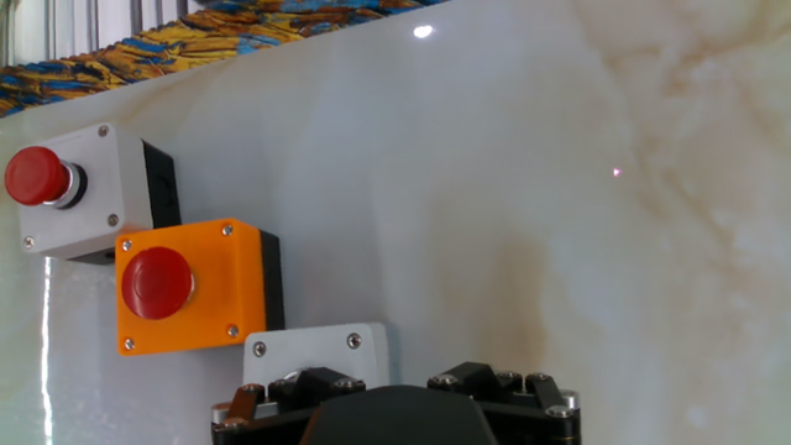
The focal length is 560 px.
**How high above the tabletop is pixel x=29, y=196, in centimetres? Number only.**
9.9

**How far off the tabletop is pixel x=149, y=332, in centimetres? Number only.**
6.6

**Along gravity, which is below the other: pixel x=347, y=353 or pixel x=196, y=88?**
pixel x=196, y=88

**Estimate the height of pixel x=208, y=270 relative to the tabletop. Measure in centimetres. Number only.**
6.7

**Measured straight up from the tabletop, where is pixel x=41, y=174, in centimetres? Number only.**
9.9

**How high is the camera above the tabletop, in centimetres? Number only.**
36.3

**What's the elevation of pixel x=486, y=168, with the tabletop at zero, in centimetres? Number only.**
0.0

